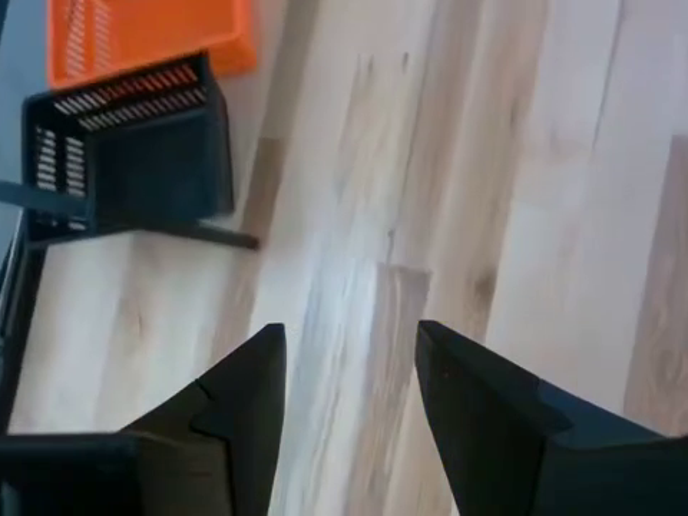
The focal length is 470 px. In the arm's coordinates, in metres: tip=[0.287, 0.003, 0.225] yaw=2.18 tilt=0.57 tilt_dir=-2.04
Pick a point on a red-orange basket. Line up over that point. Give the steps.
Red-orange basket: at (112, 36)
Spot straight below the gripper: (418, 335)
Offset right in the image ≈ -0.234 m
Offset up in the image ≈ 0.245 m
Image right, in the arm's axes = (cos(yaw), sin(yaw)) = (cos(2.18), sin(2.18)) = (-0.572, 0.820)
Image up, in the arm's axes = (-sin(yaw), cos(yaw)) = (-0.820, -0.572)
Move = offset right × image right + offset up × image up = -0.234 × (-0.572, 0.820) + 0.245 × (-0.820, -0.572) = (-0.067, -0.332) m
New position = tip + move = (0.287, 0.003) + (-0.067, -0.332) = (0.220, -0.329) m
Length of the move = √((-0.067)² + (-0.332)²) = 0.339 m
Lined up before the move (within 0.02 m)? 0.339 ≥ 0.02, so no
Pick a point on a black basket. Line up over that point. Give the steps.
Black basket: at (125, 136)
Spot straight below the gripper: (418, 335)
Offset right in the image ≈ -0.224 m
Offset up in the image ≈ 0.160 m
Image right, in the arm's axes = (cos(yaw), sin(yaw)) = (cos(2.18), sin(2.18)) = (-0.572, 0.820)
Image up, in the arm's axes = (-sin(yaw), cos(yaw)) = (-0.820, -0.572)
Move = offset right × image right + offset up × image up = -0.224 × (-0.572, 0.820) + 0.160 × (-0.820, -0.572) = (-0.003, -0.275) m
New position = tip + move = (0.287, 0.003) + (-0.003, -0.275) = (0.284, -0.272) m
Length of the move = √((-0.003)² + (-0.275)²) = 0.275 m
Lined up before the move (within 0.02 m)? 0.275 ≥ 0.02, so no
